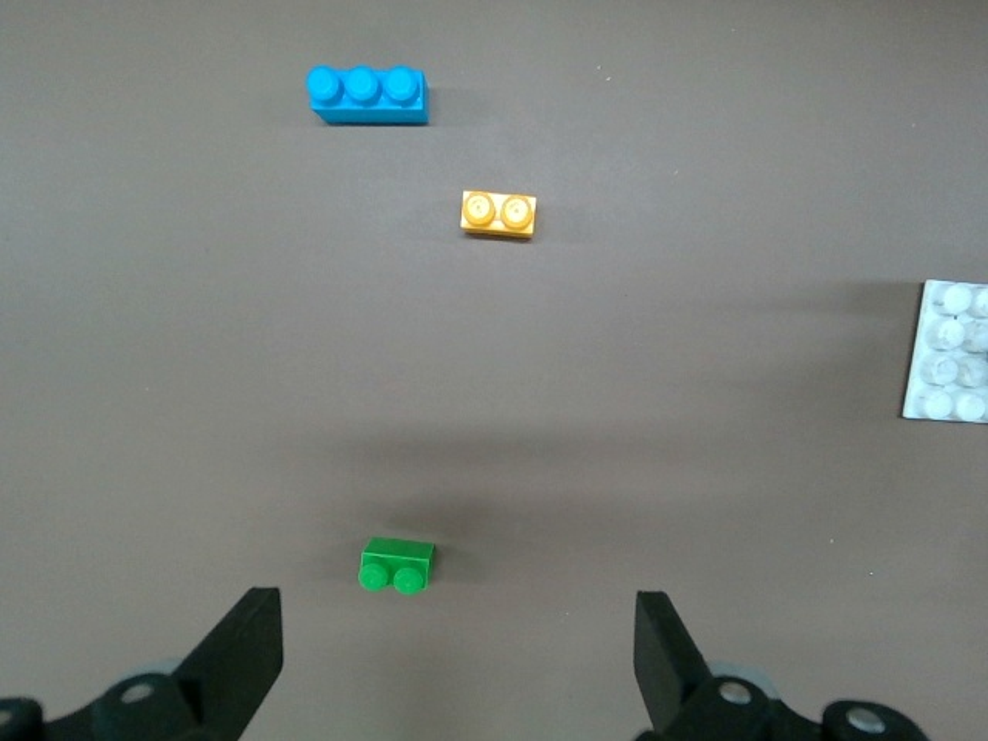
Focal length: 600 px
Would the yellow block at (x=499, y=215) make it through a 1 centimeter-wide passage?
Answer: No
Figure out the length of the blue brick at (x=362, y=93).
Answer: About 9 centimeters
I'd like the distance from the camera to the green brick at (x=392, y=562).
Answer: About 55 centimeters
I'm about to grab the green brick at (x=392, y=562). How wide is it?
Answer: About 6 centimeters
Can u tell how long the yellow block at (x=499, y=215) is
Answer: About 6 centimeters
